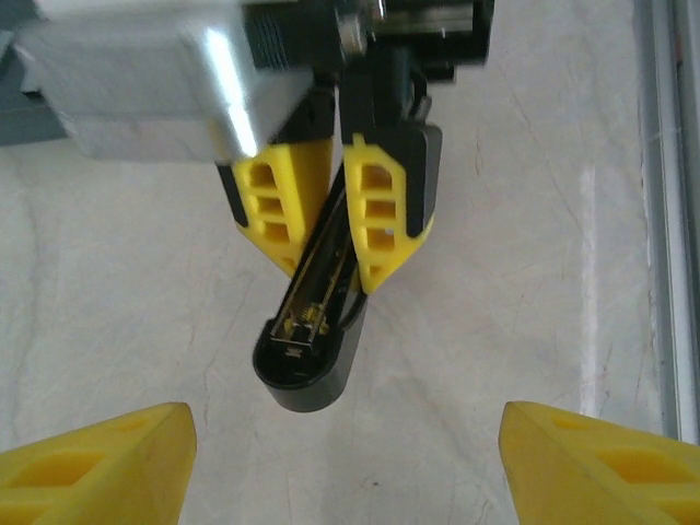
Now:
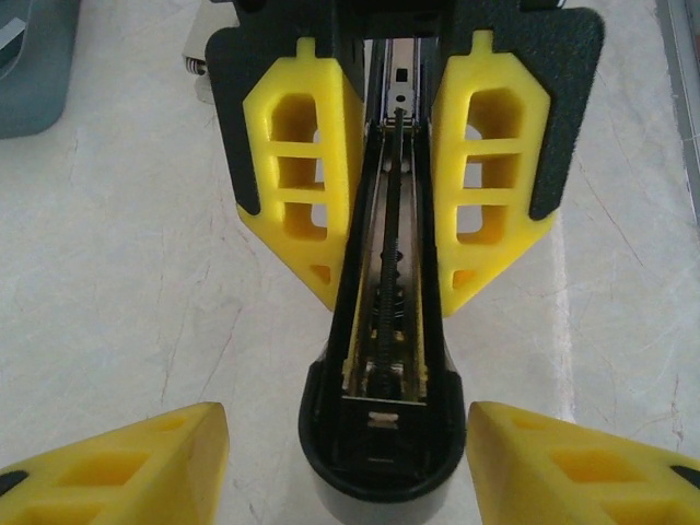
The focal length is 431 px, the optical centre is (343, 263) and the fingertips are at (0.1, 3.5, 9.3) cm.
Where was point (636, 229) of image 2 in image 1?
[590, 219]
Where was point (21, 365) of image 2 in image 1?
[83, 320]
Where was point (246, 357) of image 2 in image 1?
[256, 317]
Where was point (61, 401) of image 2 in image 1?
[114, 348]
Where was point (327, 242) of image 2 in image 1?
[290, 245]
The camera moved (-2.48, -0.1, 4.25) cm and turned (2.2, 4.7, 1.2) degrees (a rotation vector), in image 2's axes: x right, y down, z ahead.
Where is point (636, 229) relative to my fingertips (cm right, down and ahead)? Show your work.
Match in image 1: (590, 219)
Lens distortion: small
Corrected for the turn = (590, 219) rotated by (-2.2, -4.7, -1.2) degrees = (544, 233)
Disparity in x = 544 - 636 = -92 px
Pixels from centre = 544 - 343 = 201 px
Depth = (focal length * move right - pixels from centre * move ahead) / disparity = (431 * (-2.48) - 201 * 4.25) / (-92) = (-1068.88 - 854.25) / (-92) = -1923.13 / (-92) = 20.9 cm
Right of the camera ~ 14.4 cm
Down from the camera ~ -1.7 cm
From the fingertips = (right, down, depth) - fingertips = (14.4, -1.7, 20.9) - (0.1, 3.5, 9.3) = (14.3, -5.2, 11.6) cm
Is that point where the fingertips would close? no
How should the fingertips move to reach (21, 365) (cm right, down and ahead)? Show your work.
Match in image 1: (83, 320)
Lens distortion: small, but there's too little parallax to triangulate reliably
Depth by eye ~ 20.4 cm
Right of the camera ~ -15.5 cm
Down from the camera ~ 4.9 cm
From the fingertips = (right, down, depth) - fingertips = (-15.5, 4.9, 20.4) - (0.1, 3.5, 9.3) = (-15.6, 1.4, 11.1) cm
Is that point where the fingertips would close? no
